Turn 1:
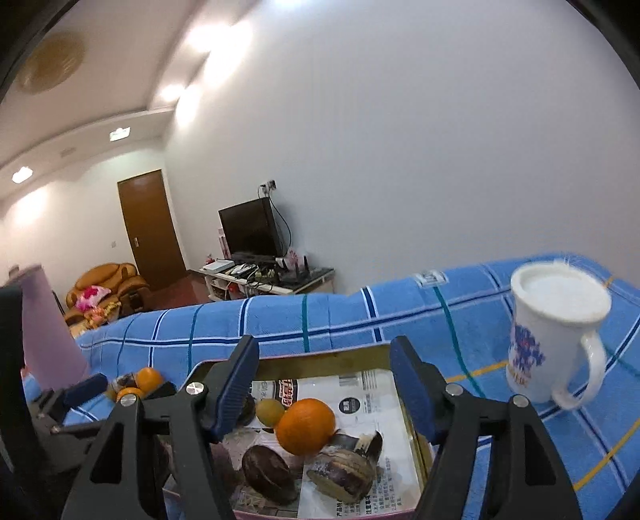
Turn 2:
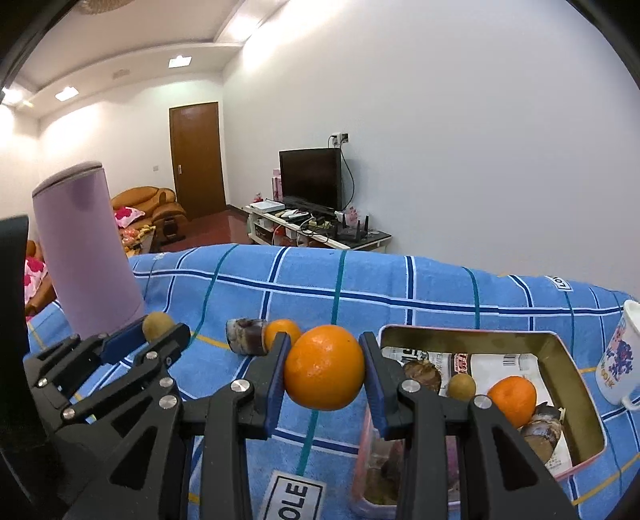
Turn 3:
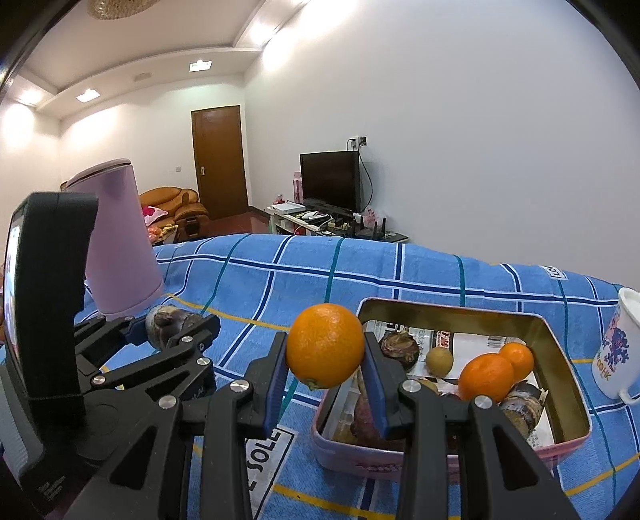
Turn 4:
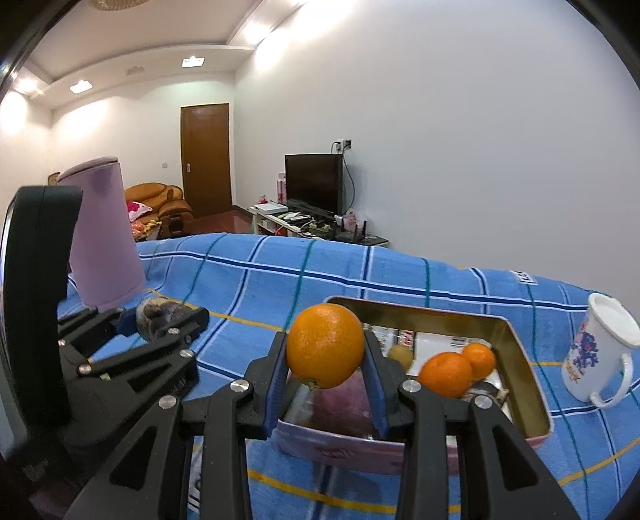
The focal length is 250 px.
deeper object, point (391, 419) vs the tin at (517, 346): The tin at (517, 346).
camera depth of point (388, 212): 151.3 cm.
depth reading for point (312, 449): 12.5 cm.
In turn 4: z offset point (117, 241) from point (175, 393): 18.7 cm.
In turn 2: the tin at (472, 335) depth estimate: 19.1 cm.
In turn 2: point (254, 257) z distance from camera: 30.6 cm.
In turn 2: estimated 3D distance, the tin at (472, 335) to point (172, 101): 476.4 cm.
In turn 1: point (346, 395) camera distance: 21.0 cm.
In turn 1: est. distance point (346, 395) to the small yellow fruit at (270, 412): 7.2 cm.
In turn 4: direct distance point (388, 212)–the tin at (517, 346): 144.3 cm.
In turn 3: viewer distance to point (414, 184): 135.5 cm.
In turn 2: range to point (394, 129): 123.0 cm.
